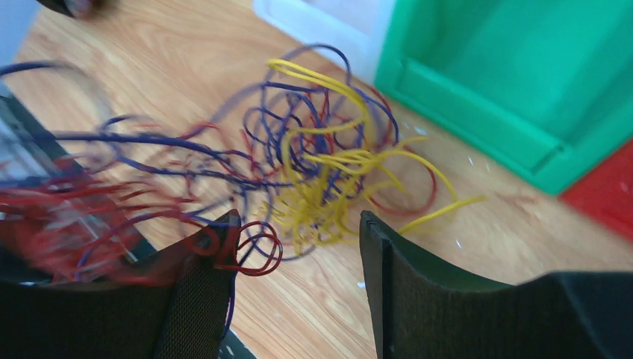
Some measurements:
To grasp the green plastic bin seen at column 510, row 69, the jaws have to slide right.
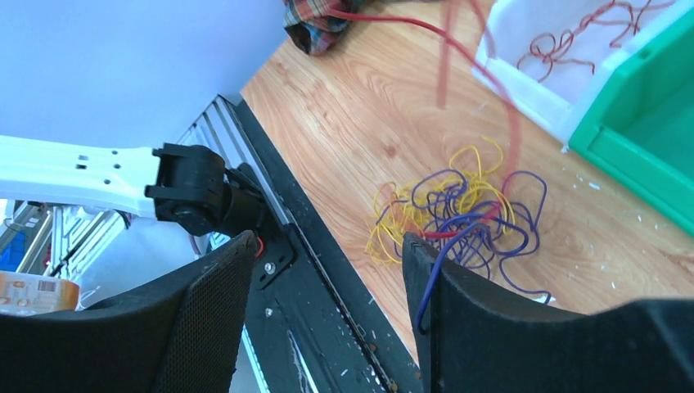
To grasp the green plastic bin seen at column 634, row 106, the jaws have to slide right.
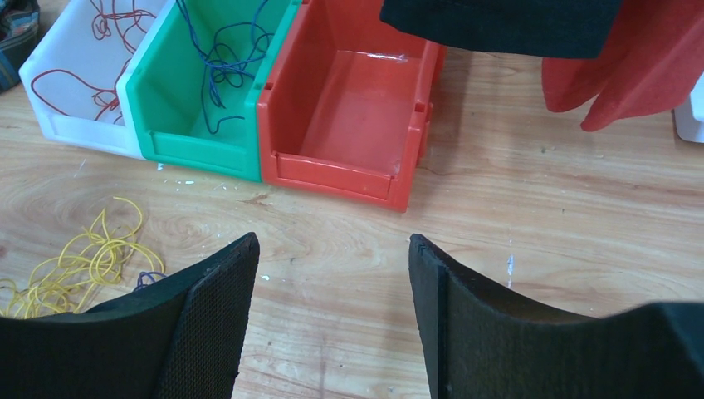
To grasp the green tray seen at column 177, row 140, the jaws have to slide left.
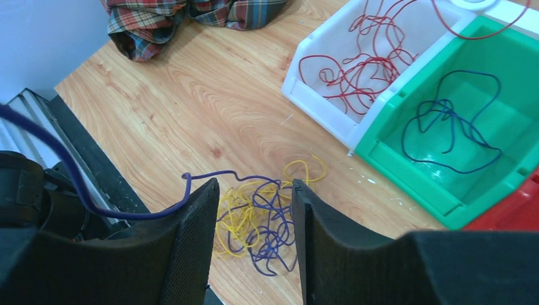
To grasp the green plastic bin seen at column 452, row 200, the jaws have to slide right.
